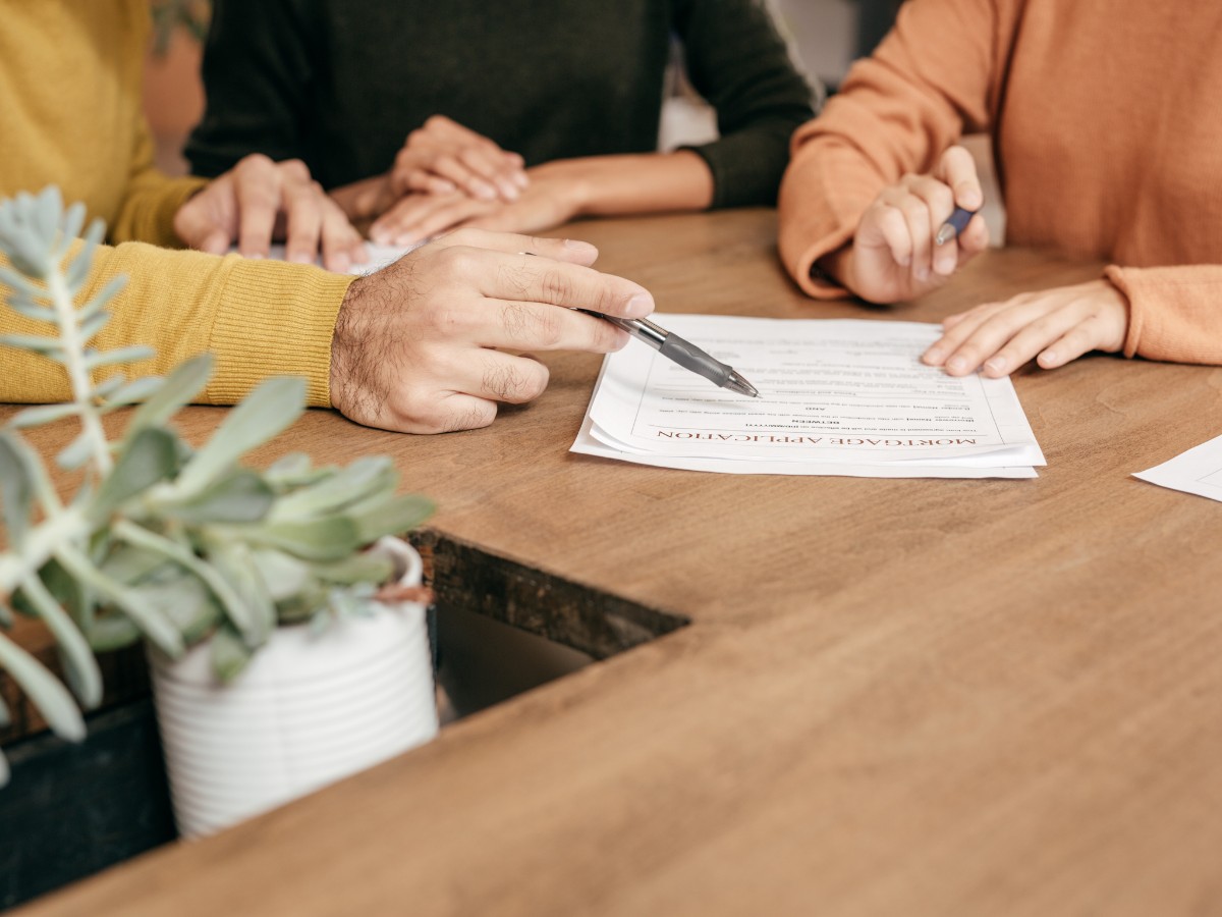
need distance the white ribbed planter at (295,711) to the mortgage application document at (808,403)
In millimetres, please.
About 366 mm, straight-line.

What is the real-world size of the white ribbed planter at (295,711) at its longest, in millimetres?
Roughly 105 mm.

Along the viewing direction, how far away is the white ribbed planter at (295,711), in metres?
0.635 m, roughly.

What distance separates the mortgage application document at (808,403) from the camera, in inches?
Depth: 35.8 in.

